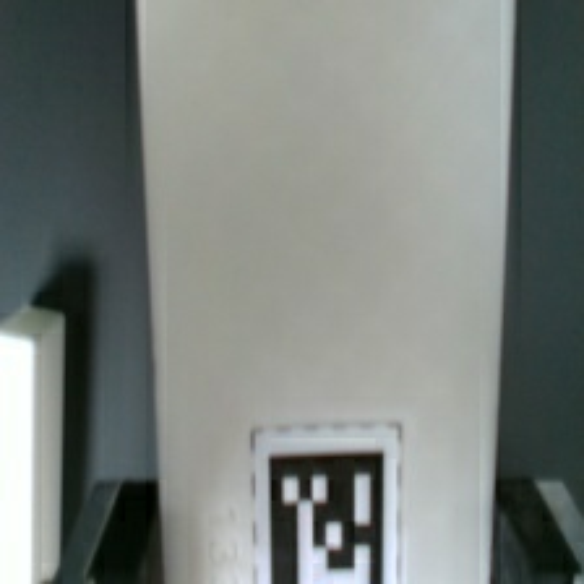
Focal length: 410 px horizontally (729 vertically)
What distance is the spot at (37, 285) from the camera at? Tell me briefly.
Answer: Estimated at 22.4 cm.
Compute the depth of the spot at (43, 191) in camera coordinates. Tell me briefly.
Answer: About 21.8 cm from the camera.
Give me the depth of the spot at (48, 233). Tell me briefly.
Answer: Approximately 22.0 cm.
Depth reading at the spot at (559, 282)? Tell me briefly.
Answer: It's 23.7 cm away.
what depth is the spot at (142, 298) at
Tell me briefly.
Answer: The depth is 22.8 cm.
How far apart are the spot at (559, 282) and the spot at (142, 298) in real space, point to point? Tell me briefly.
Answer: That's roughly 23.6 cm.
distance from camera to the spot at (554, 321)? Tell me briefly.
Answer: The camera is 24.0 cm from the spot at (554, 321).
